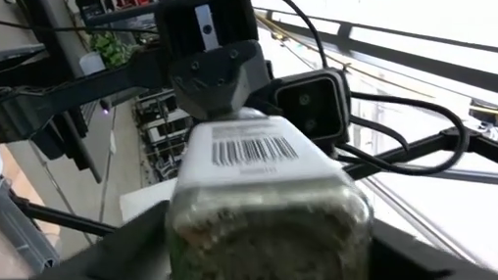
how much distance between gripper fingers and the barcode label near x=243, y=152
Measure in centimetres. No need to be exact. Approximately 3 cm.
